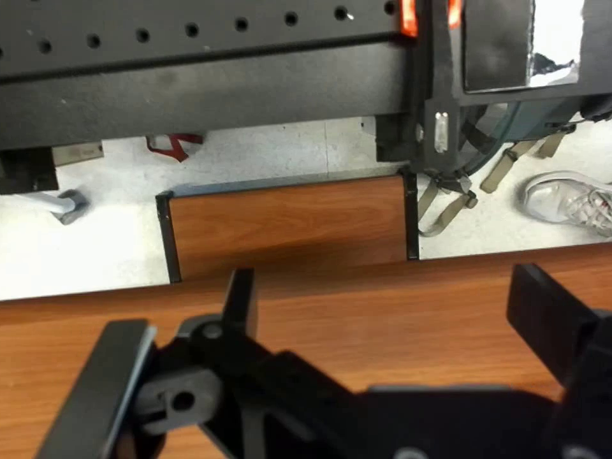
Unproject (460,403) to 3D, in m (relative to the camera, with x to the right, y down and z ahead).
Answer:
(0.031, 0.034, 0.092)

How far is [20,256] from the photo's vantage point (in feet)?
3.602

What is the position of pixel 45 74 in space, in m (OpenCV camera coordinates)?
(-0.154, -0.092, 0.278)

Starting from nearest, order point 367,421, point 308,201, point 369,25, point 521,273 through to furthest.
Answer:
point 367,421 < point 521,273 < point 369,25 < point 308,201

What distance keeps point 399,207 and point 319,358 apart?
0.809 m

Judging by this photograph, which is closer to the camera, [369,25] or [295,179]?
[369,25]

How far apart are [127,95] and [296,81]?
0.101m

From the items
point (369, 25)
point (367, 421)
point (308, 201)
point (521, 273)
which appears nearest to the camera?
point (367, 421)

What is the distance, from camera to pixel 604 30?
27.6 cm

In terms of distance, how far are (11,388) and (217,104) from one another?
21.0cm

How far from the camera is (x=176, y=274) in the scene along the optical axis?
1.070 m

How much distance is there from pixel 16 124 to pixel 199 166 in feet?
2.577

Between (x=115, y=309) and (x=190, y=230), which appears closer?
(x=115, y=309)

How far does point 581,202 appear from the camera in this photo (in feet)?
3.614

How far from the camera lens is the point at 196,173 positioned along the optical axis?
3.491 feet

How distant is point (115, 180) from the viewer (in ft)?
3.492

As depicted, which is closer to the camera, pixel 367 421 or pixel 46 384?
pixel 367 421

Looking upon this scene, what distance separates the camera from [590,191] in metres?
1.102

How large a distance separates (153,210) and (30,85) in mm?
827

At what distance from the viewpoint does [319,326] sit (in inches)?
10.72

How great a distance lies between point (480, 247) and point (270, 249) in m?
0.550

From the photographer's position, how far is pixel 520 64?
0.903 ft

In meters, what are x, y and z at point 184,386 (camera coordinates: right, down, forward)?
(-0.029, 0.037, 0.111)
